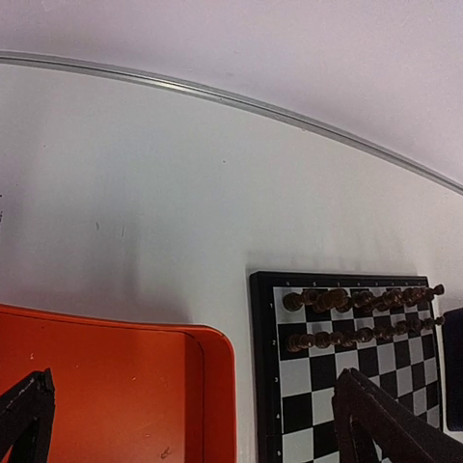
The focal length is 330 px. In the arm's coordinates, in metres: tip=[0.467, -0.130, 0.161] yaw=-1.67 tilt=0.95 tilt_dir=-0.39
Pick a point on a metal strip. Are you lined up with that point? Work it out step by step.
Metal strip: pixel (234, 100)
Where the gripper would land if lowered vertically: (118, 382)
Error right in the picture ≈ 0.113 m
Error up in the picture ≈ 0.323 m
Picture right, in the arm's axes = (cos(yaw), sin(yaw)) = (cos(-1.67), sin(-1.67)) = (-0.099, -0.995)
Picture up, in the arm's axes = (-sin(yaw), cos(yaw)) = (0.995, -0.099)
Move = error right × picture right + error up × picture up = 0.113 × (-0.099, -0.995) + 0.323 × (0.995, -0.099) = (0.310, -0.144) m
New position = tip + move = (0.467, -0.130) + (0.310, -0.144) = (0.777, -0.274) m
Length of the move = √(0.310² + (-0.144)²) = 0.342 m
Lined up (within 0.02 m)? 0.342 ≥ 0.02, so no
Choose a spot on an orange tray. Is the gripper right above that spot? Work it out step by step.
Orange tray: pixel (147, 391)
Where the gripper would land if lowered vertically: (118, 382)
Error right in the picture ≈ 0.022 m
Error up in the picture ≈ -0.006 m
Picture right, in the arm's axes = (cos(yaw), sin(yaw)) = (cos(-1.67), sin(-1.67)) = (-0.099, -0.995)
Picture up, in the arm's axes = (-sin(yaw), cos(yaw)) = (0.995, -0.099)
Move = error right × picture right + error up × picture up = 0.022 × (-0.099, -0.995) + (-0.006) × (0.995, -0.099) = (-0.008, -0.021) m
New position = tip + move = (0.467, -0.130) + (-0.008, -0.021) = (0.459, -0.151) m
Length of the move = √((-0.008)² + (-0.021)²) = 0.022 m
Lined up (within 0.02 m)? 0.022 ≥ 0.02, so no
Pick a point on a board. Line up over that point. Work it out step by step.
Board: pixel (294, 381)
Where the gripper would land if lowered vertically: (118, 382)
Error right in the picture ≈ 0.144 m
Error up in the picture ≈ -0.002 m
Picture right, in the arm's axes = (cos(yaw), sin(yaw)) = (cos(-1.67), sin(-1.67)) = (-0.099, -0.995)
Picture up, in the arm's axes = (-sin(yaw), cos(yaw)) = (0.995, -0.099)
Move = error right × picture right + error up × picture up = 0.144 × (-0.099, -0.995) + (-0.002) × (0.995, -0.099) = (-0.016, -0.143) m
New position = tip + move = (0.467, -0.130) + (-0.016, -0.143) = (0.451, -0.273) m
Length of the move = √((-0.016)² + (-0.143)²) = 0.144 m
Lined up already (within 0.02 m)? 0.144 ≥ 0.02, so no
